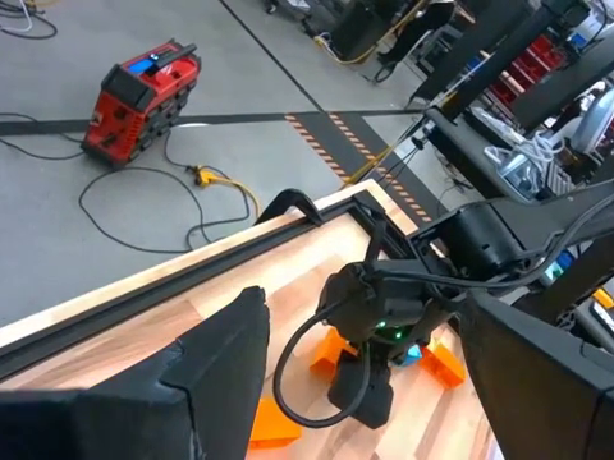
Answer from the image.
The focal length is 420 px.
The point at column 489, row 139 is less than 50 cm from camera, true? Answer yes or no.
No
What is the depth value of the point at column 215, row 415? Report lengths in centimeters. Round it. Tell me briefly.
Roughly 7 cm from the viewpoint.
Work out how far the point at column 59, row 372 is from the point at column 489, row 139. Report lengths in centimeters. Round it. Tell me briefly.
Just about 119 cm.
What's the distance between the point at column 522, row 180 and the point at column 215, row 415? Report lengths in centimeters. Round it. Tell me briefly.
Roughly 111 cm.
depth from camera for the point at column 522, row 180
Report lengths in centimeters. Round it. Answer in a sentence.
The camera is 102 cm from the point at column 522, row 180.
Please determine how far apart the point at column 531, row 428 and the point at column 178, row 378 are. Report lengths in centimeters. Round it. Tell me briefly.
approx 6 cm
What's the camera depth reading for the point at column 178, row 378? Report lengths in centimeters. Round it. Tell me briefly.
Close to 6 cm.
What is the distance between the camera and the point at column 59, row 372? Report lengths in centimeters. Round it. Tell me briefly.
Depth: 35 cm.
